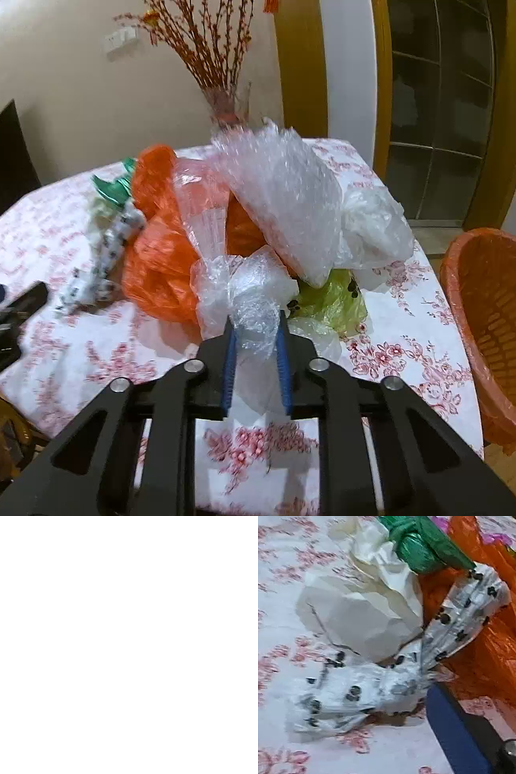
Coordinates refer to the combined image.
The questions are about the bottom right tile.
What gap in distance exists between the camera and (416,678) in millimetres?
170

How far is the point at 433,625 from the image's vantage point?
178 mm

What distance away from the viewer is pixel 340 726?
6.47 inches

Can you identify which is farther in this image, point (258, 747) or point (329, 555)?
point (329, 555)

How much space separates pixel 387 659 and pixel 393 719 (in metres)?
0.04

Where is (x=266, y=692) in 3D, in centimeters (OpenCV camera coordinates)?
(-7.2, 3.0, 17.3)

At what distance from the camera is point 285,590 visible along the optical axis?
0.25 meters

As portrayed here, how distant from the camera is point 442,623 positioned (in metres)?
0.18

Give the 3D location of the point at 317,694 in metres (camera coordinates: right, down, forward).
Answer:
(-0.039, 0.029, 0.171)

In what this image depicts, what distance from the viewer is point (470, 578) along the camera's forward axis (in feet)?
0.59

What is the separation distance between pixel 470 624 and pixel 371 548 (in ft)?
0.27

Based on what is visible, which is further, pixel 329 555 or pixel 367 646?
pixel 329 555

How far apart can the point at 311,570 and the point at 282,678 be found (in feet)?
0.45

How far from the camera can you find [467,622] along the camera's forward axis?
0.574ft

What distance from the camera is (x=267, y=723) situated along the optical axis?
158 mm

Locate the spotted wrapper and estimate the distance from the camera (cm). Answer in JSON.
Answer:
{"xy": [373, 682], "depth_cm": 17.6}

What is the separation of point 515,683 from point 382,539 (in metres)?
0.13

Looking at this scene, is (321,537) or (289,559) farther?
(321,537)
